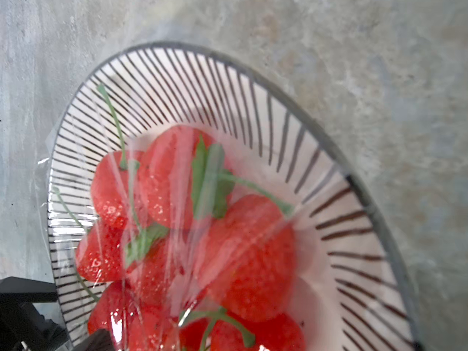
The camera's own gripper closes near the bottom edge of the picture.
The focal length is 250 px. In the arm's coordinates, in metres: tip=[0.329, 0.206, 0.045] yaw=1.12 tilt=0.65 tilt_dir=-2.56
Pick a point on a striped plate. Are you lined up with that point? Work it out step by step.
Striped plate: at (168, 82)
Spot straight below the gripper: (240, 342)
Offset right in the image ≈ -0.046 m
Offset up in the image ≈ 0.097 m
Image right, in the arm's axes = (cos(yaw), sin(yaw)) = (cos(1.12), sin(1.12)) = (0.436, 0.900)
Image up, in the arm's axes = (-sin(yaw), cos(yaw)) = (-0.900, 0.436)
Move = offset right × image right + offset up × image up = -0.046 × (0.436, 0.900) + 0.097 × (-0.900, 0.436) = (-0.107, 0.001) m
New position = tip + move = (0.329, 0.206) + (-0.107, 0.001) = (0.222, 0.207) m
Distance to move = √((-0.107)² + 0.001²) = 0.107 m
Lined up (within 0.02 m)? 0.107 ≥ 0.02, so no
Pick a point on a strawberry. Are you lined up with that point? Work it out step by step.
Strawberry: at (244, 258)
Spot straight below the gripper: (240, 342)
Offset right in the image ≈ 0.003 m
Offset up in the image ≈ 0.033 m
Image right, in the arm's axes = (cos(yaw), sin(yaw)) = (cos(1.12), sin(1.12)) = (0.436, 0.900)
Image up, in the arm's axes = (-sin(yaw), cos(yaw)) = (-0.900, 0.436)
Move = offset right × image right + offset up × image up = 0.003 × (0.436, 0.900) + 0.033 × (-0.900, 0.436) = (-0.028, 0.017) m
New position = tip + move = (0.329, 0.206) + (-0.028, 0.017) = (0.301, 0.223) m
Distance to move = √((-0.028)² + 0.017²) = 0.033 m
Lined up (within 0.02 m)? 0.033 ≥ 0.02, so no
